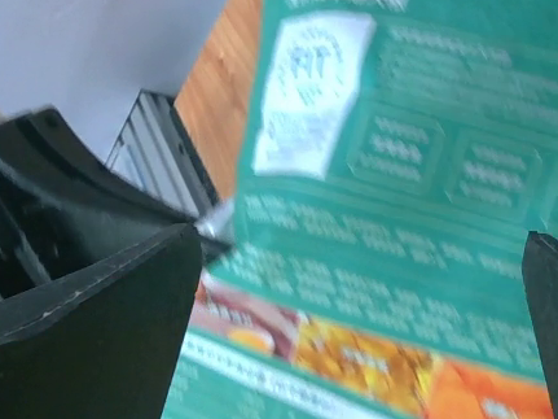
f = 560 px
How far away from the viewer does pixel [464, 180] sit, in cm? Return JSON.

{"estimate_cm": 20.6}

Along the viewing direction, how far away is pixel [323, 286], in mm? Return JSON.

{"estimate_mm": 227}

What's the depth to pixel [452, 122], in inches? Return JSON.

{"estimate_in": 8.2}

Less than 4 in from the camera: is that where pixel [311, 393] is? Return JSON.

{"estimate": false}

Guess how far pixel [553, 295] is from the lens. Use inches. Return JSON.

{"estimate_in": 4.5}

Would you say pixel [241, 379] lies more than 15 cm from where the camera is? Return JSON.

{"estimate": true}

